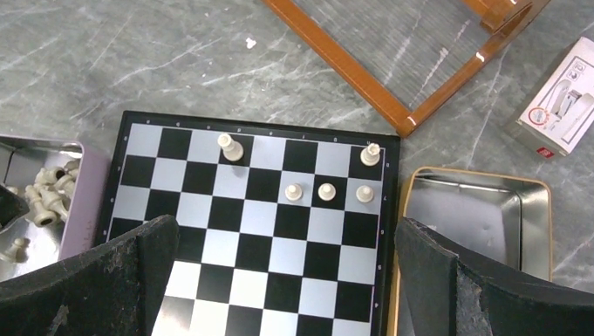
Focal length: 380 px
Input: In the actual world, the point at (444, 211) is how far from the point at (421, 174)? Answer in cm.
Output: About 4.1 centimetres
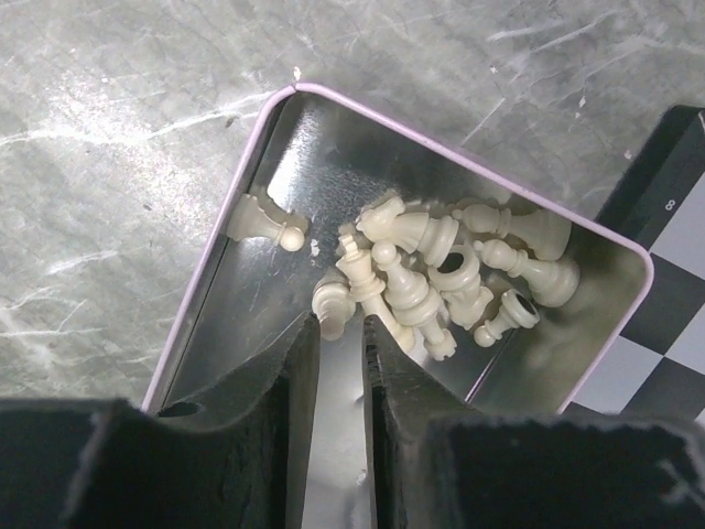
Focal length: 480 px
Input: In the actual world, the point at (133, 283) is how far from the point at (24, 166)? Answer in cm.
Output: About 5.2 centimetres
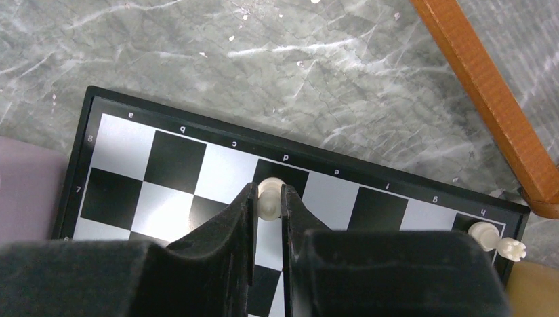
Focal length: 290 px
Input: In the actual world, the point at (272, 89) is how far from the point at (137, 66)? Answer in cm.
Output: About 8.7 centimetres
